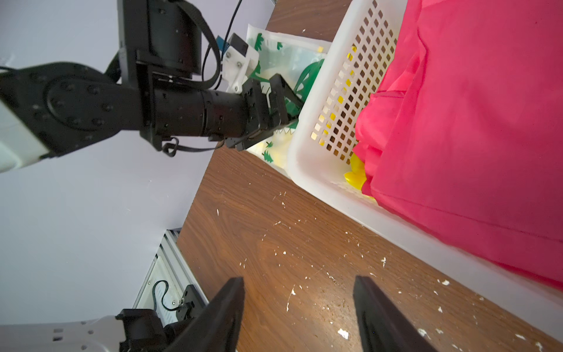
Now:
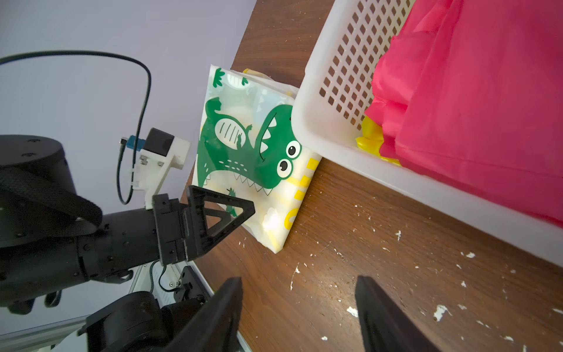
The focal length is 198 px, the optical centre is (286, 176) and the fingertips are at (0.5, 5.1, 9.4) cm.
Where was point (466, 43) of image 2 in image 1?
[427, 106]
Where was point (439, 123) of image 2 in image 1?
[406, 172]
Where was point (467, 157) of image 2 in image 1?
[426, 203]
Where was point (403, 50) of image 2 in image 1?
[379, 107]
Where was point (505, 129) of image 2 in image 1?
[455, 183]
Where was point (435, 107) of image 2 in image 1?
[401, 159]
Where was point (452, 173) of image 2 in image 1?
[414, 216]
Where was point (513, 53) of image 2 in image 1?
[461, 120]
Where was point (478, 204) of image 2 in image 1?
[431, 246]
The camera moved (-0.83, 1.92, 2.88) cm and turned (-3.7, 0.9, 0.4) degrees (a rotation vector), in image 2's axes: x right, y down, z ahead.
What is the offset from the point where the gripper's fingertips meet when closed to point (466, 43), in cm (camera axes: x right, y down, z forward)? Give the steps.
In image 1: (427, 106)
Lens distortion: small
With the camera's turn undone = (427, 106) rotated by (3.7, -0.9, -0.4) degrees = (425, 91)
Parallax in y = 91 - 43 = 48 px
Pixels from centre = 91 - 176 = -85 px
Depth = (focal length × move down - pixels from centre × move ahead) / parallax = (198 × 1.92 - (-85) × 2.88) / 48 = (380.16 - (-244.8)) / 48 = 624.96 / 48 = 13.0 cm
Right of the camera ≈ 11.9 cm
Down from the camera ≈ -8.2 cm
From the fingertips = (right, down, depth) - fingertips = (11.9, -8.2, 13.0) - (0.5, 5.1, 9.4) = (11.4, -13.3, 3.6) cm
Would the fingertips close on that exact spot? no
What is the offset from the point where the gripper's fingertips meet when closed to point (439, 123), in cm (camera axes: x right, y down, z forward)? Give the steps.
In image 1: (406, 172)
Lens distortion: small
With the camera's turn undone = (406, 172) rotated by (3.7, -0.9, -0.4) degrees = (402, 158)
Parallax in x = 402 - 439 = -37 px
Pixels from centre = 402 - 286 = 116 px
Depth = (focal length × move right - pixels from centre × move ahead) / parallax = (198 × (-0.83) - 116 × 2.88) / (-37) = (-164.34 - 334.08) / (-37) = -498.42 / (-37) = 13.5 cm
Right of the camera ≈ 10.5 cm
Down from the camera ≈ -3.4 cm
From the fingertips = (right, down, depth) - fingertips = (10.5, -3.4, 13.5) - (0.5, 5.1, 9.4) = (10.0, -8.5, 4.1) cm
Would the fingertips close on that exact spot? no
